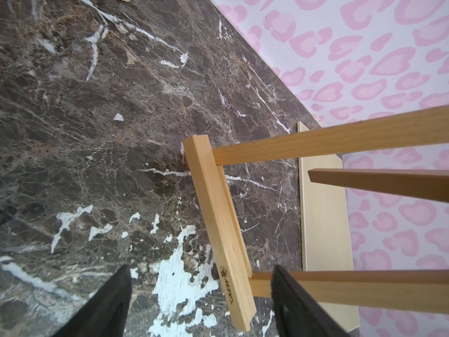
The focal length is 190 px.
1. If the gripper were to line up with the small brown easel, would it shift left or right?
a: right
b: left
a
2. How far does the TCP still need to travel forward to reach the level of the small brown easel?
a: 19 millimetres
b: 34 millimetres
b
3. vertical offset of the small brown easel from the tool axis in the gripper frame?
a: 65 millimetres down
b: 65 millimetres up
a
